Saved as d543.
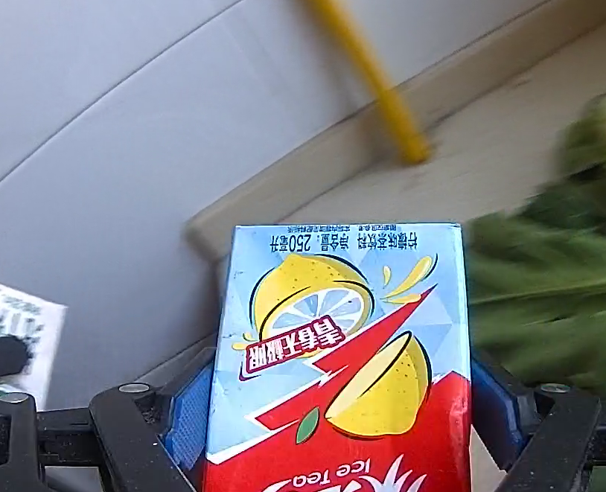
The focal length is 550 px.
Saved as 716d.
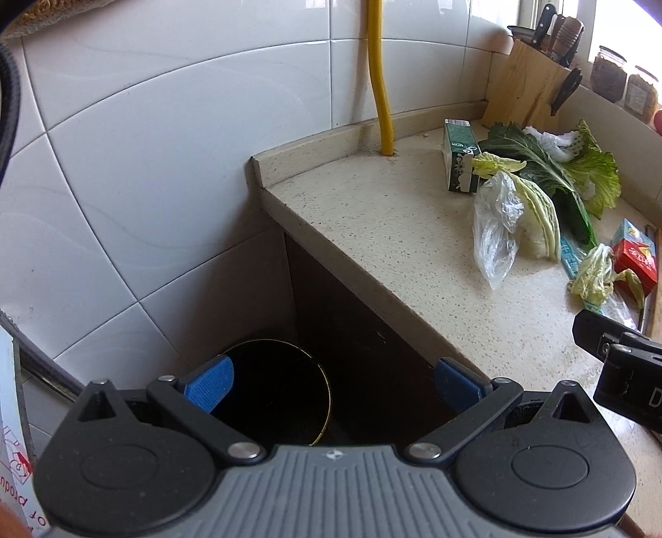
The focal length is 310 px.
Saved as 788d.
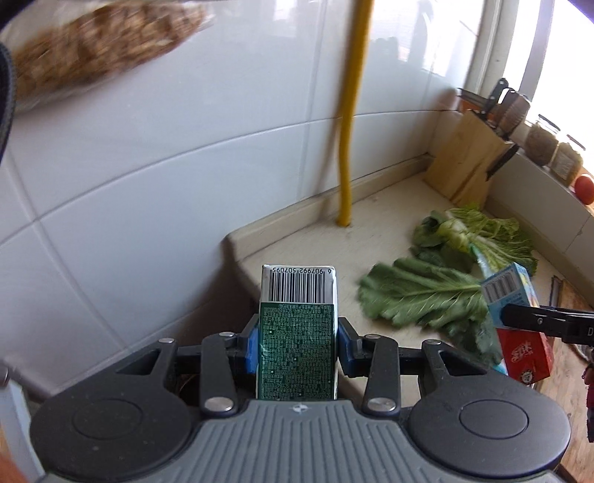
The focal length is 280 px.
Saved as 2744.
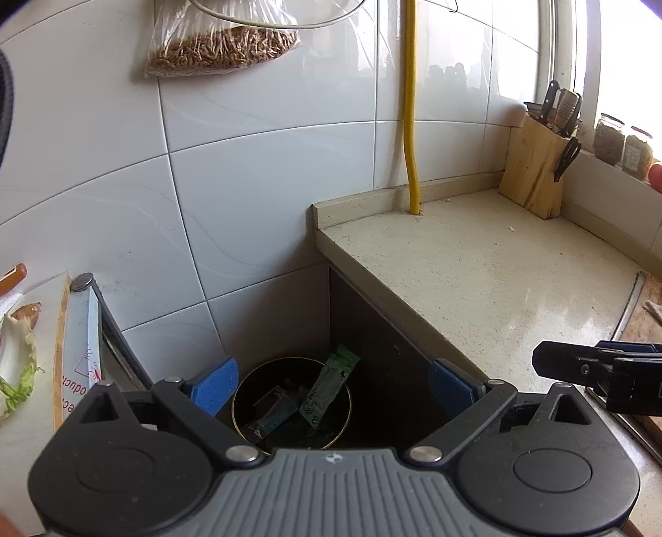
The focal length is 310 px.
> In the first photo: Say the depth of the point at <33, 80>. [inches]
Roughly 14.8 inches from the viewpoint.
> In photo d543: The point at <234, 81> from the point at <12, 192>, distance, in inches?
It comes to 8.2 inches.
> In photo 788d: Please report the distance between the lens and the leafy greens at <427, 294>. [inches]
Approximately 13.5 inches.
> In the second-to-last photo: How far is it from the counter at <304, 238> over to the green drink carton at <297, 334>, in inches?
About 11.5 inches apart.
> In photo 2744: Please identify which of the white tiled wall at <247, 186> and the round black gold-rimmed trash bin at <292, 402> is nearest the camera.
Closer: the white tiled wall
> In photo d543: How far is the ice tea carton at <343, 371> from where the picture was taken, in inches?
It's 4.8 inches away.
